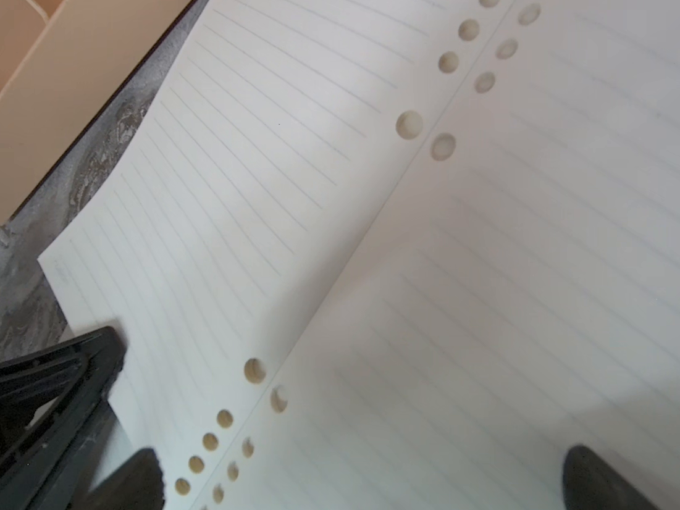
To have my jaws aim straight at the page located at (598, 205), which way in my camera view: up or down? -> It has to go up to point at the page located at (598, 205).
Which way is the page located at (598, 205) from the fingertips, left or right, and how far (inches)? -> Approximately 2.3 in right.
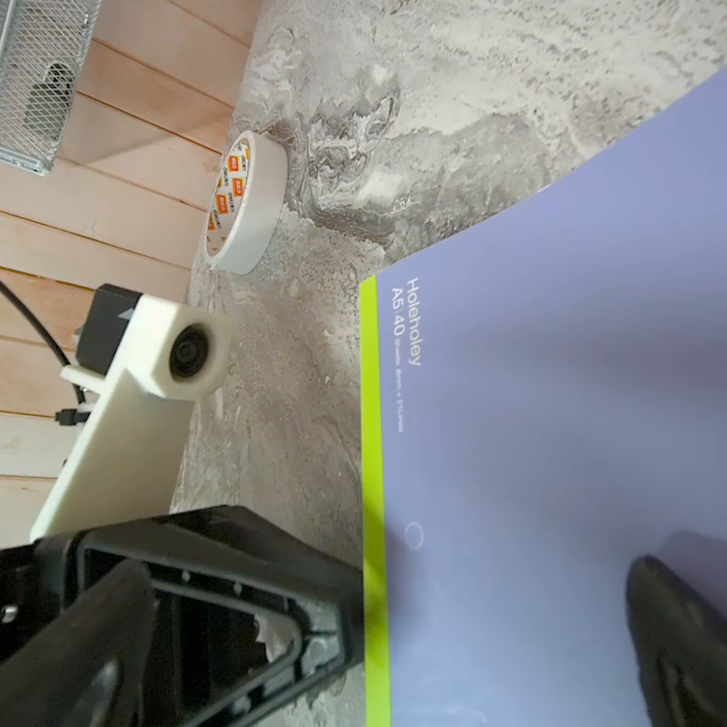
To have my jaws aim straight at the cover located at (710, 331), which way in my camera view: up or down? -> It has to go up to point at the cover located at (710, 331).
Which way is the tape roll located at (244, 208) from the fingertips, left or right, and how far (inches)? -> Approximately 3.8 in left.
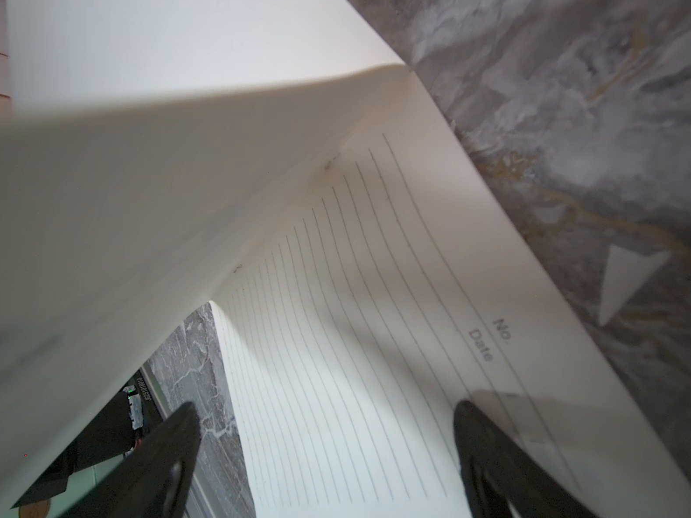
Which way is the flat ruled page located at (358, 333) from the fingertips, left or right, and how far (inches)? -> Approximately 0.5 in right.
